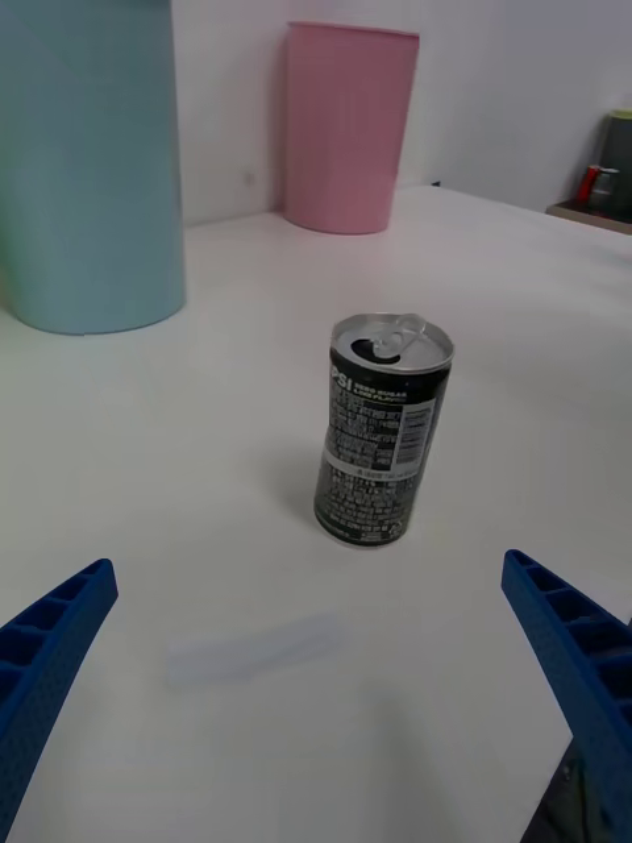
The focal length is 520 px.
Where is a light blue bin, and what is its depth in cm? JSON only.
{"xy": [91, 212], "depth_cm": 36.4}
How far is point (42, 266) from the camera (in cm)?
38.4
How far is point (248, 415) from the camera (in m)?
0.340
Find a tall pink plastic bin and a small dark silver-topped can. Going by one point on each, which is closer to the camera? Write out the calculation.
Tall pink plastic bin: at (348, 107), depth ≈ 60.0 cm
Small dark silver-topped can: at (387, 393), depth ≈ 20.3 cm
Comparison: 20.3 < 60.0
Closer to the camera: small dark silver-topped can
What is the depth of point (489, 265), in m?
0.625
